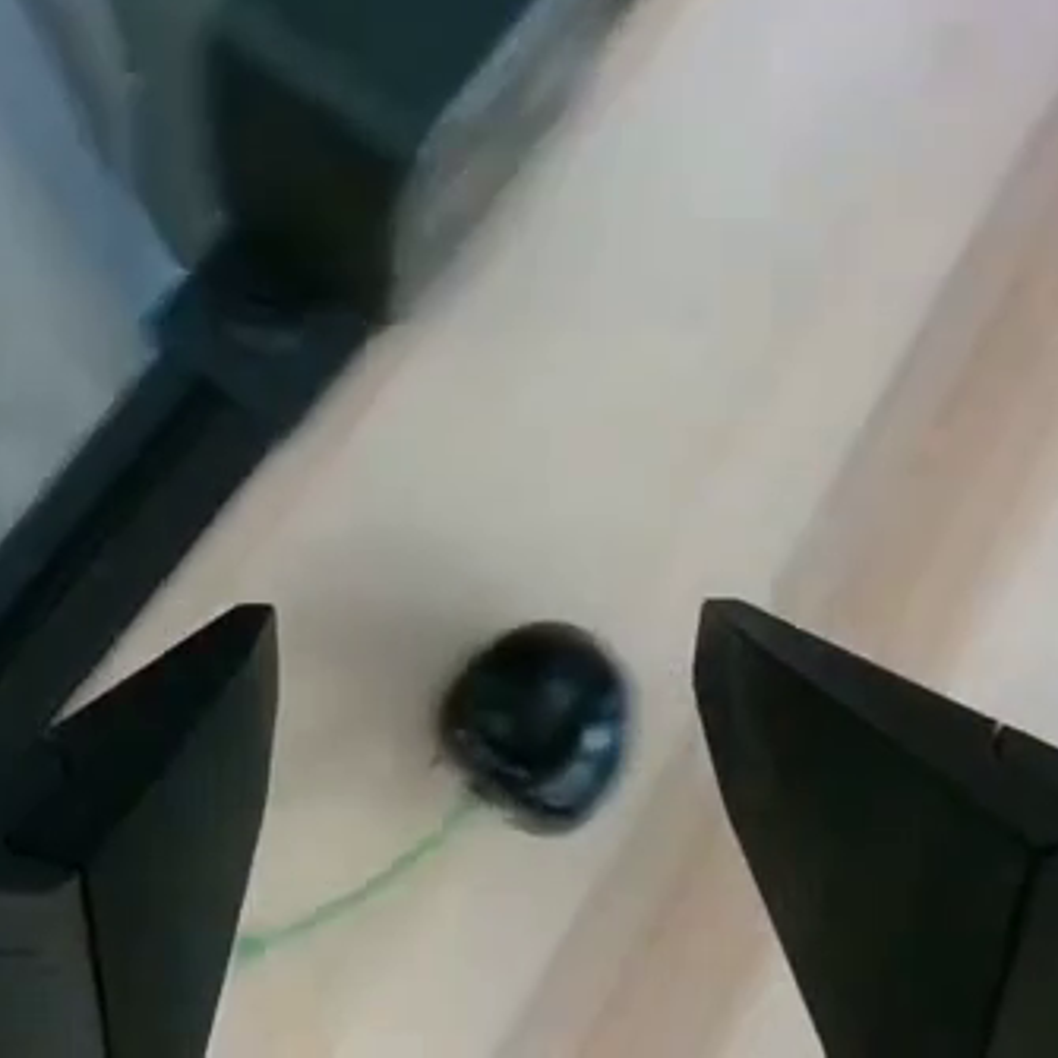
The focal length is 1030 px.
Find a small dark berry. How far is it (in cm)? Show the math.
Pixel: (541, 724)
Endpoints: (483, 800), (598, 646)
Apparent span = sqrt((598 - 483)^2 + (800 - 646)^2) = 192 px
Real span: about 2.6 cm
Distance = focal length * real span / apparent span = 1030 * 2.6 / 192 = 13.9 cm
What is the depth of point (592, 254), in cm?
15.2
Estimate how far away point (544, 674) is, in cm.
13.6
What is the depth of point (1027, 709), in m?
0.150
